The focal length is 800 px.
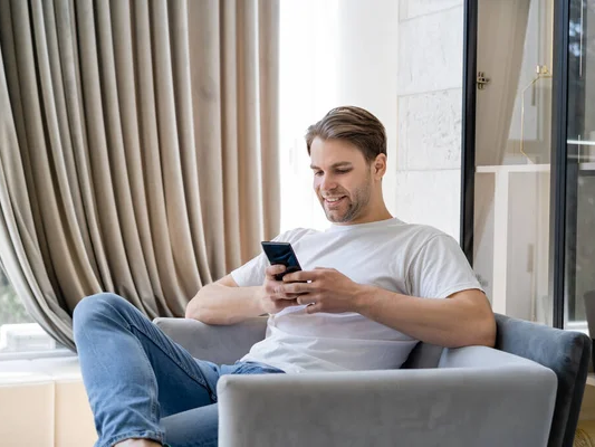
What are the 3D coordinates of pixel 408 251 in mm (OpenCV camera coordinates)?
(277, 71, 2011)

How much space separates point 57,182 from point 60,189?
0.07 meters

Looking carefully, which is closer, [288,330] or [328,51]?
[288,330]

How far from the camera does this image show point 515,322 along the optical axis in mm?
1879

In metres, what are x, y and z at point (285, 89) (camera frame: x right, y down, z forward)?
(-0.06, -0.63, 3.79)

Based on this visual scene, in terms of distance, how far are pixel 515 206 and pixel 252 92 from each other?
126 centimetres

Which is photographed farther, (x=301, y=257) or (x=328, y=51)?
(x=328, y=51)

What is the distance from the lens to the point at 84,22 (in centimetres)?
314

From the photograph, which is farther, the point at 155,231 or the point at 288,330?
the point at 155,231

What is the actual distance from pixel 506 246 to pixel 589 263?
429 millimetres

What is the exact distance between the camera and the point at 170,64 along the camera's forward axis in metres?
3.29

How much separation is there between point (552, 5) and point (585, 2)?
15 centimetres

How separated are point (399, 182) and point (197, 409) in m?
1.97

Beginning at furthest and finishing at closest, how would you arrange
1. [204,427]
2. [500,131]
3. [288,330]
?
[500,131], [288,330], [204,427]

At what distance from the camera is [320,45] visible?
3.84 metres

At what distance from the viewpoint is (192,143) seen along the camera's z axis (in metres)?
3.34

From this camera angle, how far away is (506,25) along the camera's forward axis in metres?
2.90

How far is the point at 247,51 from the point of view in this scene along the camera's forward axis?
3.47 metres

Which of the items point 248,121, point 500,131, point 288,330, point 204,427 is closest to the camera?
point 204,427

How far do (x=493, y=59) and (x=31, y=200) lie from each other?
185 cm

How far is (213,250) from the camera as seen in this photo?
3436mm

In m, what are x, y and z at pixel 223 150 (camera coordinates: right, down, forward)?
(-0.32, -0.32, 3.49)

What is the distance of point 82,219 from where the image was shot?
3170 millimetres
